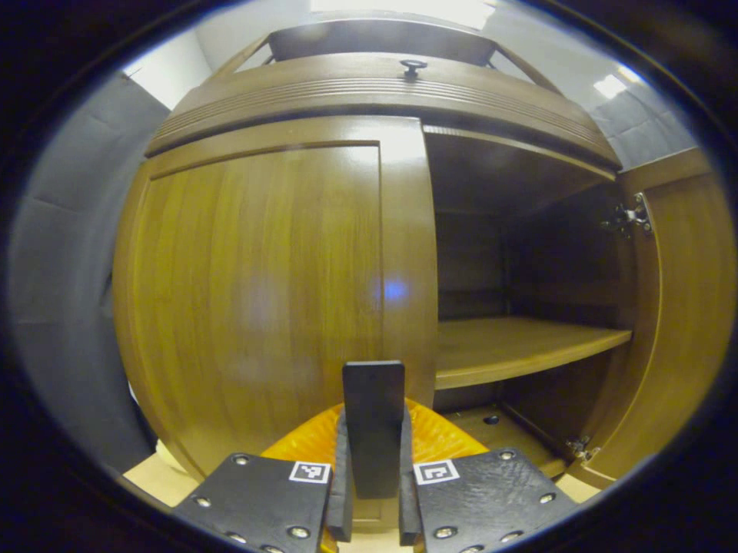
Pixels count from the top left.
Question: does point (x=429, y=353) sit further than 30 cm away from the lens
A: No B: Yes
Answer: A

Question: does point (x=260, y=400) sit further than 30 cm away from the lens
A: No B: Yes
Answer: A

Question: does point (x=277, y=210) sit further than 10 cm away from the lens
A: Yes B: No
Answer: A

Question: does point (x=264, y=304) sit further than 9.1 cm away from the lens
A: No B: Yes
Answer: B

